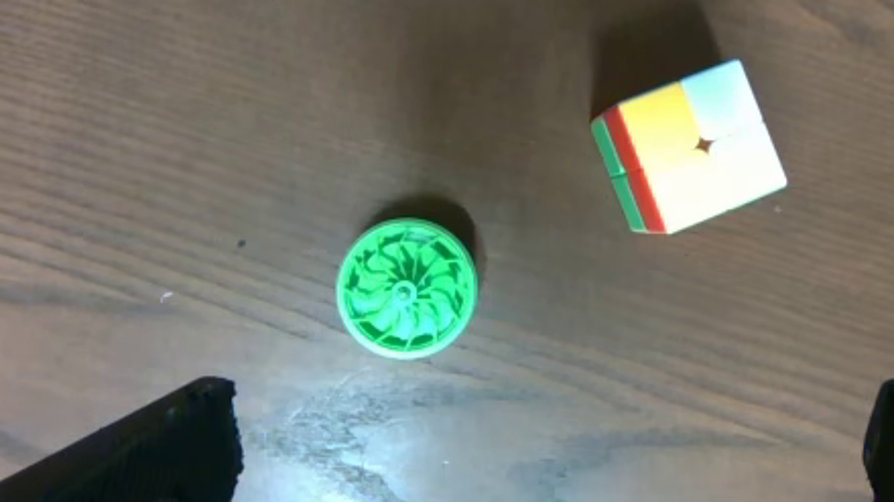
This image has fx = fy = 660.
Q1. In the camera's view, which way would the multicoloured cube @ 691,145 need to slide to line up with the green disc @ 407,287: right or left?
a. left b. right
A1. a. left

Q2. To blur out the multicoloured cube @ 691,145 for privacy, which half of the image can stay sharp, right or left?
a. right b. left
A2. b. left

